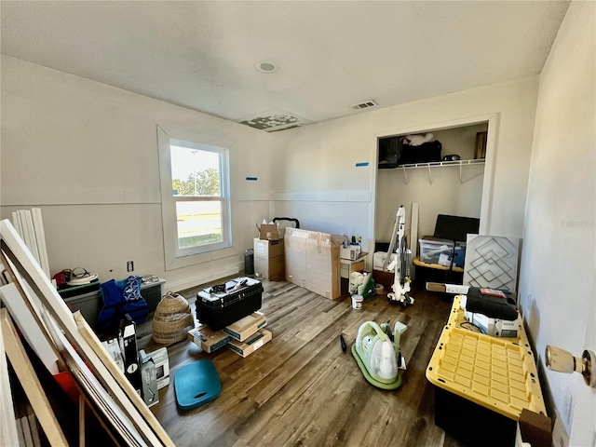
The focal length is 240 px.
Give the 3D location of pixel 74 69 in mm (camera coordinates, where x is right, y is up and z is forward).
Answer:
(-2110, 1458, 2227)

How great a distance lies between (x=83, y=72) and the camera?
7.48 ft

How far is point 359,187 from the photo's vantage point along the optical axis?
353cm

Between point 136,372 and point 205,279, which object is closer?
point 136,372

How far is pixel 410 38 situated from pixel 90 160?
3.20 m

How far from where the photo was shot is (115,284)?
240cm

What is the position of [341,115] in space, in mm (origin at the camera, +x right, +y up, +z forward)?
(652, 1620, 3543)

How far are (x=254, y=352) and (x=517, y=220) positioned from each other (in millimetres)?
2968

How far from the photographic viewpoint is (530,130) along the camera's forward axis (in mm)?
2361

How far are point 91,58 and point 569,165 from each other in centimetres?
351

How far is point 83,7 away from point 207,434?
268 centimetres

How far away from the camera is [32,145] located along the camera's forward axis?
217 centimetres

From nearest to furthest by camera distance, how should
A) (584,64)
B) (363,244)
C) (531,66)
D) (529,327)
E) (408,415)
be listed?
(584,64)
(408,415)
(529,327)
(531,66)
(363,244)

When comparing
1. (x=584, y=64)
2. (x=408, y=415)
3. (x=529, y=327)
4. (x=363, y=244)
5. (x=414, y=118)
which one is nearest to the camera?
(x=584, y=64)

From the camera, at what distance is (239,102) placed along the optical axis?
118 inches

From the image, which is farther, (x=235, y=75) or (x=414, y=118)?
(x=414, y=118)

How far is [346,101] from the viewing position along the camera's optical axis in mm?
2951

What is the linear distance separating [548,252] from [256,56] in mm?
2533

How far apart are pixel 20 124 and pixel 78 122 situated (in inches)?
15.9

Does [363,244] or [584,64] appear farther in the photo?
[363,244]

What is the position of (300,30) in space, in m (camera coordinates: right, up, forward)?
(0.02, 1.37, 1.67)

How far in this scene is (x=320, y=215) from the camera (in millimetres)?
4008

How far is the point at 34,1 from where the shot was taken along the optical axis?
141cm
